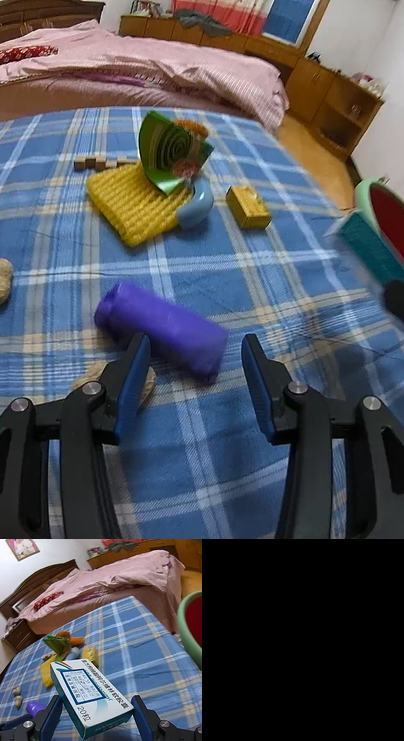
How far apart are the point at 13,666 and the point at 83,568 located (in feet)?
11.035

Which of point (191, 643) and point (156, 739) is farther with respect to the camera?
point (191, 643)

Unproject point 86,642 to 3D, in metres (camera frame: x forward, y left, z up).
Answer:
(0.321, 0.034, -0.005)

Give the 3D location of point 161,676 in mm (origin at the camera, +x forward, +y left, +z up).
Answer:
(167, -84, -47)

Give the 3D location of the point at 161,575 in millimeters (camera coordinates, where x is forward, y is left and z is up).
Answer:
(684, -361, 403)

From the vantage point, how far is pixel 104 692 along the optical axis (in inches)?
4.25

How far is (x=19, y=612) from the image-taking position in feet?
6.163

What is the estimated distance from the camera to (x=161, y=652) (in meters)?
0.199

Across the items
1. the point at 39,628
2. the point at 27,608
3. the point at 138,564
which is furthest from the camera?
the point at 27,608

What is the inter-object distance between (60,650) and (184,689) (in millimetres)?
256

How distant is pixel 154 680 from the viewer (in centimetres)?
16.7

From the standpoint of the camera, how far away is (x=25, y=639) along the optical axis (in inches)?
69.96

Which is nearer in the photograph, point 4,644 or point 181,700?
point 181,700

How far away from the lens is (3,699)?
1.010 feet

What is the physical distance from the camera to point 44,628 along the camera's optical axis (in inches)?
63.93

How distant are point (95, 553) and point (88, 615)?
11.734ft

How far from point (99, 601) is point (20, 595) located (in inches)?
69.75

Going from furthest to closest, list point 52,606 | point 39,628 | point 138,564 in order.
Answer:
point 39,628
point 52,606
point 138,564

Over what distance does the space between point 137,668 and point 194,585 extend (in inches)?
81.75

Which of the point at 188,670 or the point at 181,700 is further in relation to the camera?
the point at 188,670

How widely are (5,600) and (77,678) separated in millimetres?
2352

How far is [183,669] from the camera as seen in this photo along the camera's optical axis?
0.157 m

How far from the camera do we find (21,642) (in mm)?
1718
